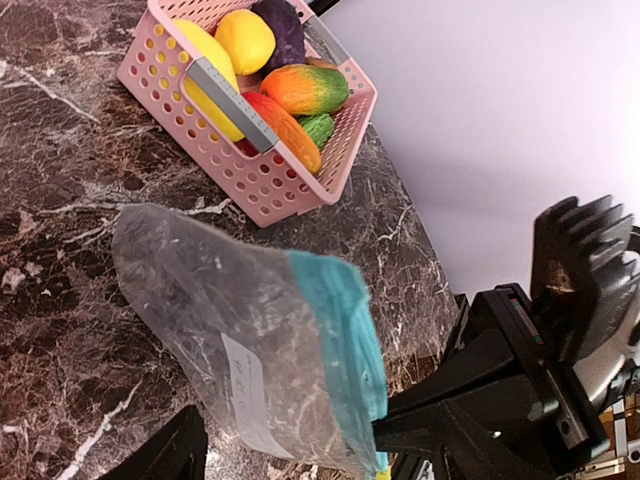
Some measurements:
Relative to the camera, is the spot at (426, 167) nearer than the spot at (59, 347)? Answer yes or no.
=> No
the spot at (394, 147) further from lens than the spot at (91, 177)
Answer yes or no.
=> Yes
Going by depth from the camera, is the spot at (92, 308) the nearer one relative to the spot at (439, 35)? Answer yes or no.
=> Yes
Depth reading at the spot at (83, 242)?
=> 0.183 m
